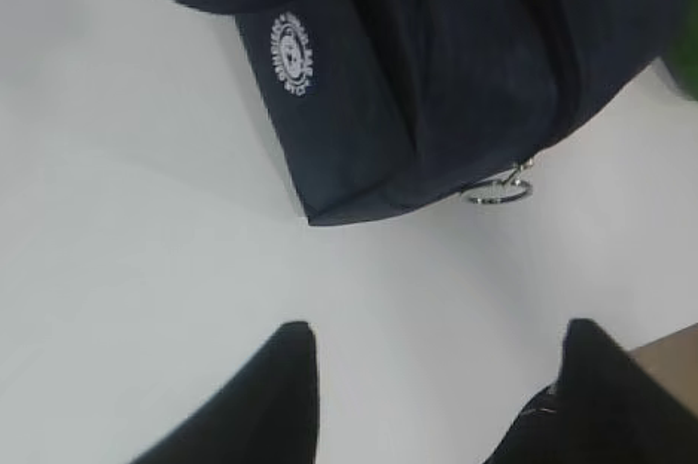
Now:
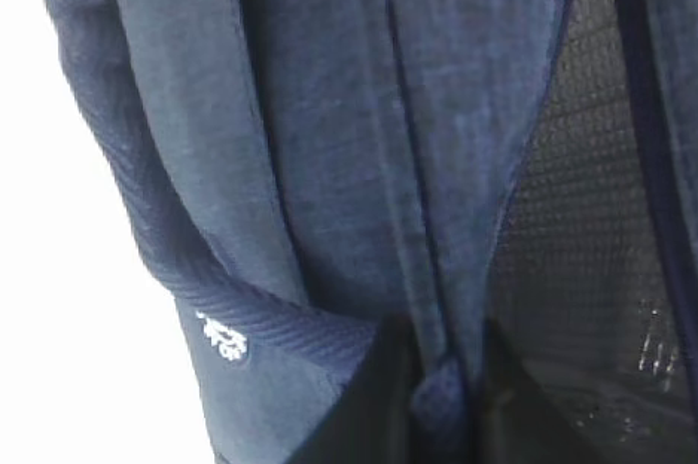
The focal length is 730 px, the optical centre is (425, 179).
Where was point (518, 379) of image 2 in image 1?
on the gripper
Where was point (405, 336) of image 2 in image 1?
on the gripper
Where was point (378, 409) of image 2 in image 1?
on the gripper
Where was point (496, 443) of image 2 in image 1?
on the gripper
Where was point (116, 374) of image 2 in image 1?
[14, 128]
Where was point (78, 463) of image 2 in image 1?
out of view
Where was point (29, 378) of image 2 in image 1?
out of view
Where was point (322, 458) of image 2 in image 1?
on the gripper
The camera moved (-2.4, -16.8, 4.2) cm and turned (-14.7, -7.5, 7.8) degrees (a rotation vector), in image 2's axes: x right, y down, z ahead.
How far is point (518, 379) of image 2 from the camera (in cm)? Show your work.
Same point in image 1: it moves with the camera, so can't triangulate
Depth ≈ 9.5 cm
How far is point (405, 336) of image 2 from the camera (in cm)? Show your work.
Same point in image 1: it moves with the camera, so can't triangulate
Depth ≈ 10.6 cm
